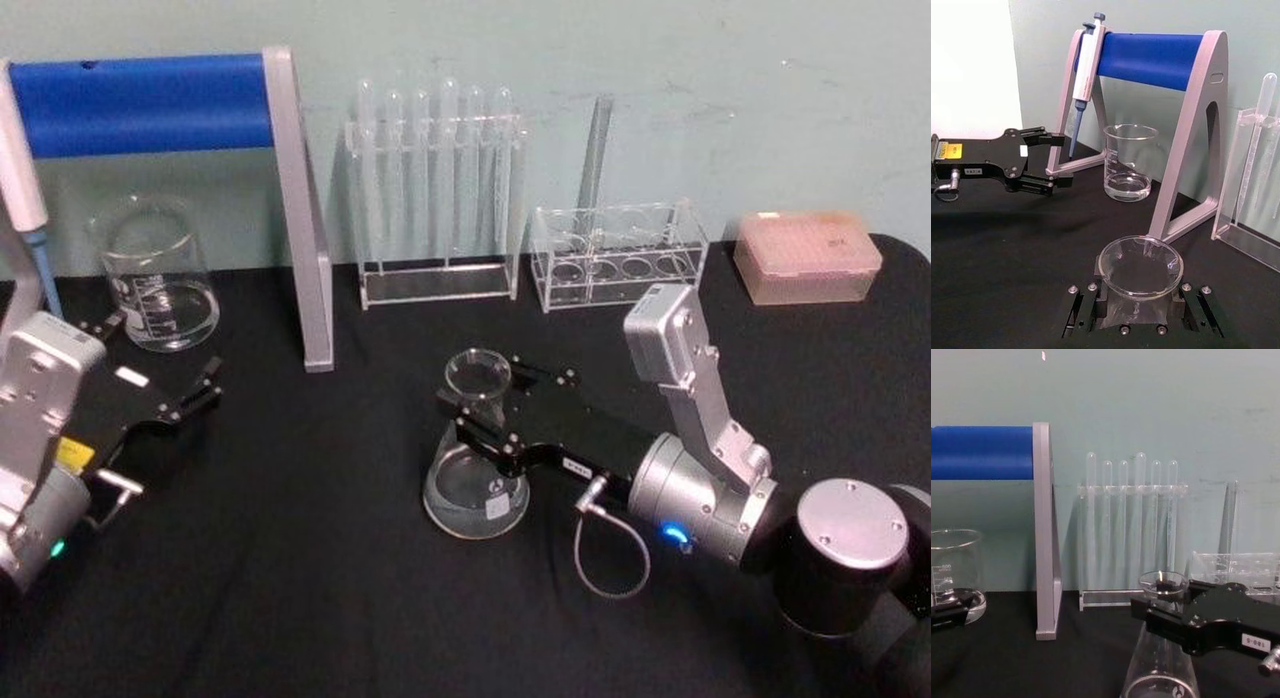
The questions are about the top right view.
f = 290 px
- sensor-to-flask located at column 1139, row 265 distance: 0.162 m.
- sensor-to-pipette located at column 1086, row 66 distance: 0.457 m.
- sensor-to-pixel column 944, row 297 distance: 0.311 m.
- sensor-to-pixel column 1095, row 294 distance: 0.135 m.
- sensor-to-pixel column 1155, row 145 distance: 0.468 m.
